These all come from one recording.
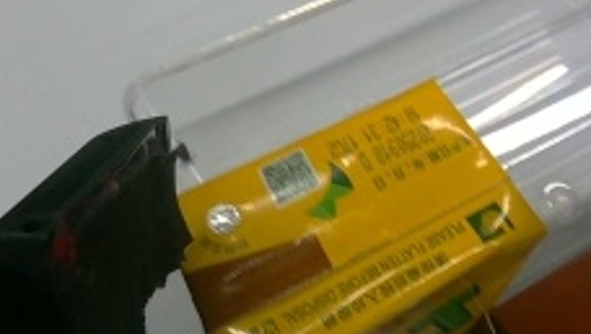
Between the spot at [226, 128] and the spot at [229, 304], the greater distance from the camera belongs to the spot at [226, 128].
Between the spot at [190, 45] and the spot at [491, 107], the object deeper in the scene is the spot at [190, 45].
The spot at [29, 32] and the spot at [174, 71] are 6in apart.
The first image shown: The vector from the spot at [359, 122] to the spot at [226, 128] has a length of 6in.
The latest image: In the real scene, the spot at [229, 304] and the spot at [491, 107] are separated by 7in, point to point.
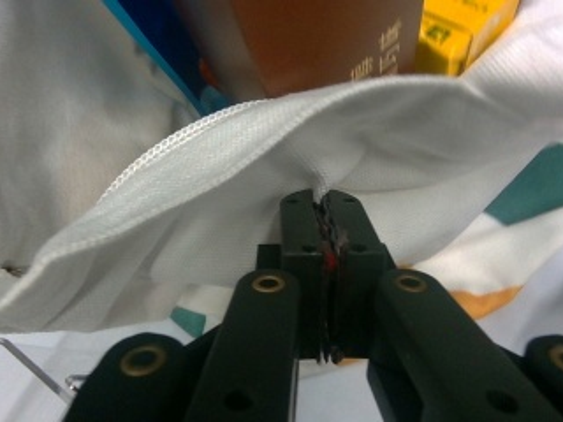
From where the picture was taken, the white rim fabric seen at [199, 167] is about 3in away.
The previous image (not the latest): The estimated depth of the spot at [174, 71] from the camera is 7in.
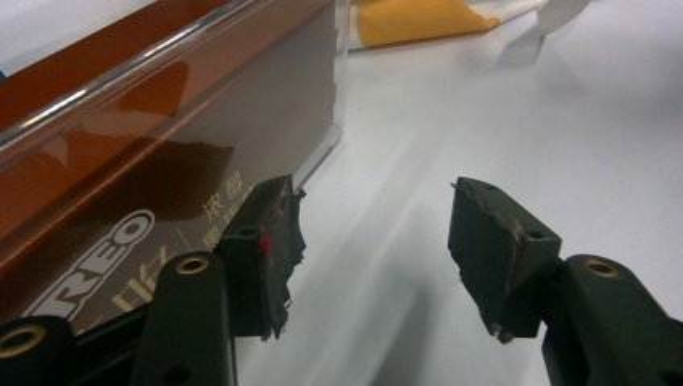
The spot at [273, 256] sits 3in from the camera.
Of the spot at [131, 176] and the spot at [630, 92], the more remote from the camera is the spot at [630, 92].
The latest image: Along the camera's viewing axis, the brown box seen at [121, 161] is 3in out.
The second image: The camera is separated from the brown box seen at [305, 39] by 4in.
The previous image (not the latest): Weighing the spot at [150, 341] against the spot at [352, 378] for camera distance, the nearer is the spot at [150, 341].
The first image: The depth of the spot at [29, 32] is 12in.
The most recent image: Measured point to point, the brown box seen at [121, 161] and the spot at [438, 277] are 4in apart.
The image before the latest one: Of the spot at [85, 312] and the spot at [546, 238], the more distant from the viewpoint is the spot at [546, 238].
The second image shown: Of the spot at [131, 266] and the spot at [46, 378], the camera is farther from the spot at [46, 378].
